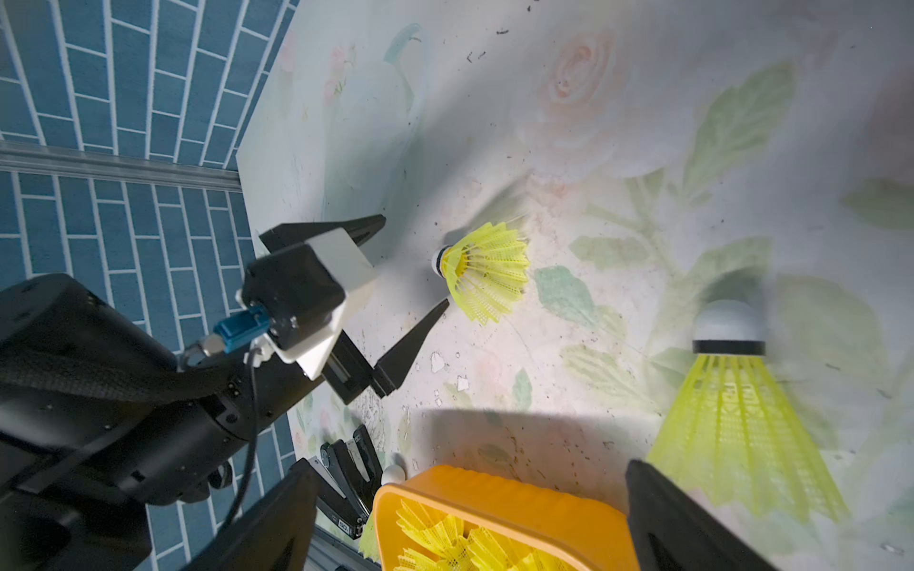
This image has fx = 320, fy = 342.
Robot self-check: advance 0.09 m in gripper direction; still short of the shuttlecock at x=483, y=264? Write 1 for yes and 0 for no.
1
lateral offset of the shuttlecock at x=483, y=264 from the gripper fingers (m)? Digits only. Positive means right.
0.017
